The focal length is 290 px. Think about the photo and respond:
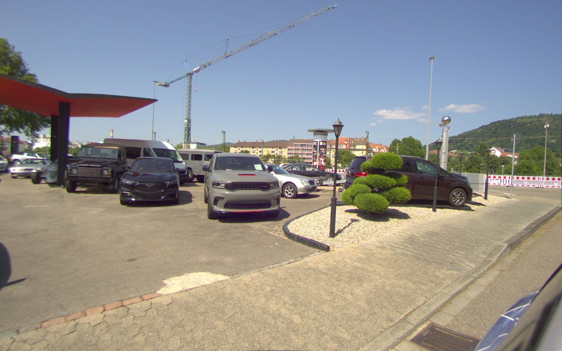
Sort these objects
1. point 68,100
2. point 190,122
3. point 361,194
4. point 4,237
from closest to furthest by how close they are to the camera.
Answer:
point 4,237 < point 361,194 < point 68,100 < point 190,122

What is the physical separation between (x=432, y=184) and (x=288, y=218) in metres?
5.38

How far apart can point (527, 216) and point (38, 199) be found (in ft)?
52.1

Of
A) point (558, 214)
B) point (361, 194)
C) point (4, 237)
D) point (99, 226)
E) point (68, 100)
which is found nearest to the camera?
point (4, 237)

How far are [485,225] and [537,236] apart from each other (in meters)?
1.03

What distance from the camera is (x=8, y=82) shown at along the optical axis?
434 inches

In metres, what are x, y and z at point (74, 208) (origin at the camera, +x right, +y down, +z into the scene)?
(-6.02, 1.05, 8.63)

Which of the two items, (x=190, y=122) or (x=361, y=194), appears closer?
(x=361, y=194)

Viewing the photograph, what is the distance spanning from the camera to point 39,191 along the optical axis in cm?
1160

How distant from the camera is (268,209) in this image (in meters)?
7.27

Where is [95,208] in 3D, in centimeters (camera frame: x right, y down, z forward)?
(-551, 107, 882)

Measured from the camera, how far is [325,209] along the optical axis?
8675mm

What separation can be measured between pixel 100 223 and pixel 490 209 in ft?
39.4

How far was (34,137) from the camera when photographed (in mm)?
39182

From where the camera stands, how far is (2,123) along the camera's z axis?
3754cm

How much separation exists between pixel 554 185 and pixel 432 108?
46.3ft

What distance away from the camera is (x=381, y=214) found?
7832 mm

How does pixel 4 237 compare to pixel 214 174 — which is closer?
pixel 4 237

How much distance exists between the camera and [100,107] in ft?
49.5

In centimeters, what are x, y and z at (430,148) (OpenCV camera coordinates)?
(1254, -190, 2381)

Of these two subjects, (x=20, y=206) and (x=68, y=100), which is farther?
(x=68, y=100)

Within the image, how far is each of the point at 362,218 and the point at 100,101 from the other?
12.6 meters

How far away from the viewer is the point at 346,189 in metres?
8.00
